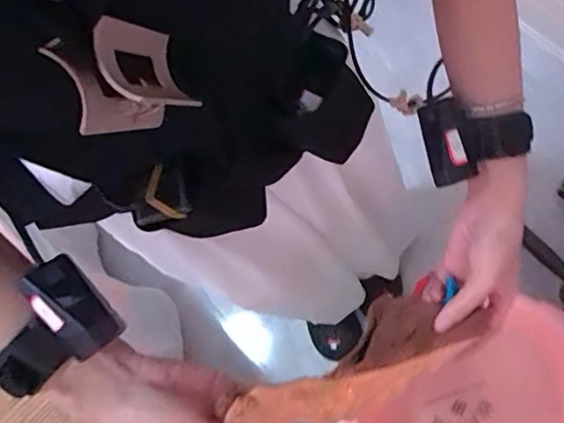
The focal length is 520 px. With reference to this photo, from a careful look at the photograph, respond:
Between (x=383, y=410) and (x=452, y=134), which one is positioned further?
(x=383, y=410)

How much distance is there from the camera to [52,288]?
40.5 cm

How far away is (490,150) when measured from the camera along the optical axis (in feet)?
1.299

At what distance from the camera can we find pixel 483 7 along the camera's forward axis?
357mm

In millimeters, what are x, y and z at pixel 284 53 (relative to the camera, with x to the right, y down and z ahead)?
(4, -138, 451)

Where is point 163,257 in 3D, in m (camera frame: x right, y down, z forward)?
(-0.121, 0.044, 0.647)

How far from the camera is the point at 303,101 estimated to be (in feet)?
1.560

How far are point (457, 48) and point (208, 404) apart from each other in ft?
1.091

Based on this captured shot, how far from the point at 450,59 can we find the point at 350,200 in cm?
42.1

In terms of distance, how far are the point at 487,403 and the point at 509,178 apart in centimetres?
52.8

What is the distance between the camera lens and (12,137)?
16.14 inches

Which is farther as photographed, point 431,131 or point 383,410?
point 383,410

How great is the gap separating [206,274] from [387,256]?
551 millimetres

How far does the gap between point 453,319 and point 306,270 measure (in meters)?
0.569

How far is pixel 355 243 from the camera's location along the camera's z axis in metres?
0.979

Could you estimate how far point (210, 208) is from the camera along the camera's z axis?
1.661 feet

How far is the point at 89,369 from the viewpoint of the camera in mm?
433

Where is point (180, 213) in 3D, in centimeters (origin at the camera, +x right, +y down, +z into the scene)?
(-7.9, -0.3, 48.5)

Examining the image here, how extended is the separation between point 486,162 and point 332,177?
30.2 cm

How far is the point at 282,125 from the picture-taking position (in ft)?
1.583
